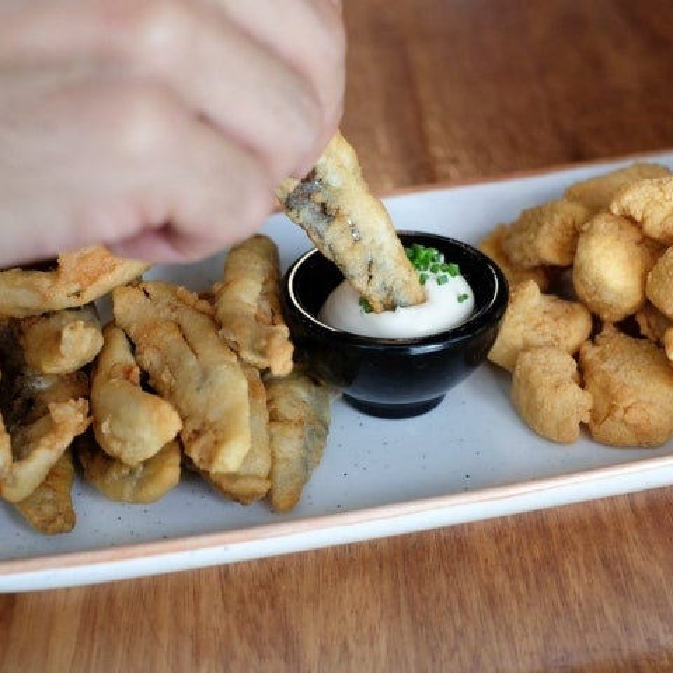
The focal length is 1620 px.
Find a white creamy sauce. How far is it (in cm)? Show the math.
Pixel: (405, 318)
Opposite edges: (318, 317), (474, 306)
Apparent size = sqrt((474 - 318)^2 + (317 - 306)^2) = 156 px
Actual size: about 5.1 cm
Depth = focal length * actual size / apparent size = 1620 * 5.1 / 156 = 53.0 cm
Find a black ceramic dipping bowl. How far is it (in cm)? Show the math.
Pixel: (387, 358)
Opposite edges: (295, 341), (497, 330)
Apparent size = sqrt((497 - 295)^2 + (341 - 330)^2) = 202 px
Actual size: about 6.5 cm
Depth = focal length * actual size / apparent size = 1620 * 6.5 / 202 = 52.1 cm
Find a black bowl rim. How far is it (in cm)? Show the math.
Pixel: (425, 340)
Opposite edges: (290, 303), (506, 297)
Apparent size = sqrt((506 - 290)^2 + (303 - 297)^2) = 216 px
Actual size: about 6.8 cm
Depth = focal length * actual size / apparent size = 1620 * 6.8 / 216 = 51.0 cm
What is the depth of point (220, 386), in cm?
48.7
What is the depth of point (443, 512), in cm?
47.3
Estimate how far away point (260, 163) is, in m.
0.390
